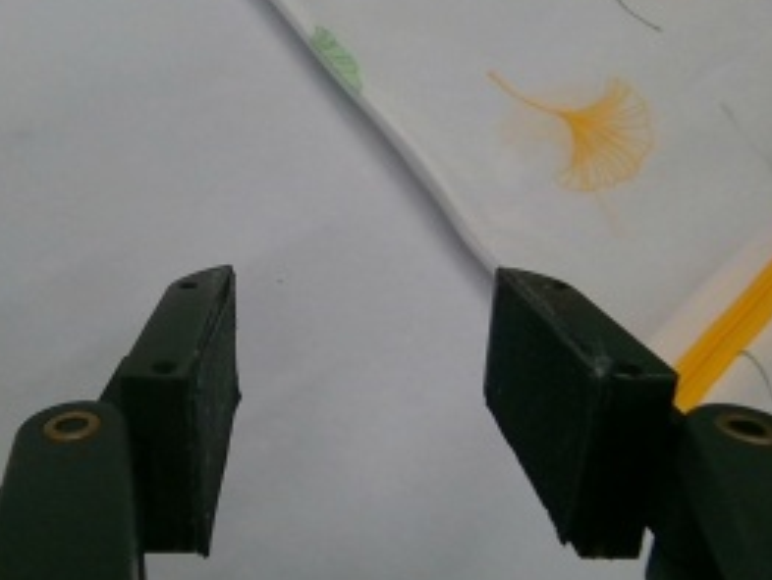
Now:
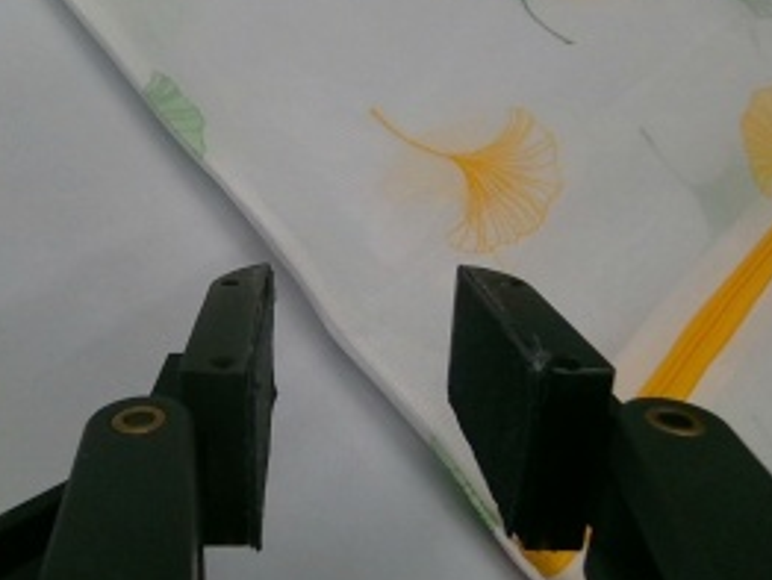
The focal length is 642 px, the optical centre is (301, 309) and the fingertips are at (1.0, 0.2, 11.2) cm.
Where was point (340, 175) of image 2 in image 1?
[468, 118]
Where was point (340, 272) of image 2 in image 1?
[471, 194]
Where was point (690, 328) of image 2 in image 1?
[766, 272]
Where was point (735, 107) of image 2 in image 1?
out of view
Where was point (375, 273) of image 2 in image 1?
[499, 198]
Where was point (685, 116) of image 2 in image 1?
[761, 97]
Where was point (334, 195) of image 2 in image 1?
[464, 133]
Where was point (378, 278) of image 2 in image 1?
[501, 202]
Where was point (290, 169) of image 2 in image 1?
[428, 109]
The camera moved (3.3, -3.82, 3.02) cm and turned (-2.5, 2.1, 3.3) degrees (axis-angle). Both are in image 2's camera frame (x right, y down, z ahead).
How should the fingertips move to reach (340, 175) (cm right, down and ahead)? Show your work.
Match in image 1: (468, 118)
Lens distortion: small
With the camera's turn undone = (468, 118) rotated by (2.5, -2.1, -3.3) degrees = (433, 80)
Parallax in y = 80 − 175 = -95 px
Pixels from centre = 80 − 309 = -229 px
Depth = (focal length × move down − pixels from centre × move ahead) / parallax = (642 × (-3.82) − (-229) × 3.02) / (-95) = (-2452.44 − (-691.58)) / (-95) = -1760.86 / (-95) = 18.5 cm
Right of the camera = (x − centre x) × depth / focal length = (340 − 301) × 18.5 / 642 = 1.1 cm
Down from the camera = (y − centre y) × depth / focal length = (175 − 309) × 18.5 / 642 = -3.9 cm
Offset = (right, down, depth) − fingertips = (1.1, -3.9, 18.5) − (1.0, 0.2, 11.2) = (0.1, -4.1, 7.3) cm
Would closing now pinch that exact spot? no
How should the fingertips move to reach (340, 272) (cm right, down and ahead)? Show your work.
Match in image 1: (471, 194)
Lens distortion: small
With the camera's turn undone = (471, 194) rotated by (2.5, -2.1, -3.3) degrees = (440, 157)
Parallax in y = 157 − 272 = -115 px
Pixels from centre = 157 − 309 = -152 px
Depth = (focal length × move down − pixels from centre × move ahead) / parallax = (642 × (-3.82) − (-152) × 3.02) / (-115) = (-2452.44 − (-459.04)) / (-115) = -1993.4 / (-115) = 17.3 cm
Right of the camera = (x − centre x) × depth / focal length = (340 − 301) × 17.3 / 642 = 1.1 cm
Down from the camera = (y − centre y) × depth / focal length = (272 − 309) × 17.3 / 642 = -1.0 cm
Offset = (right, down, depth) − fingertips = (1.1, -1.0, 17.3) − (1.0, 0.2, 11.2) = (0.1, -1.2, 6.1) cm
Would closing now pinch that exact spot? no
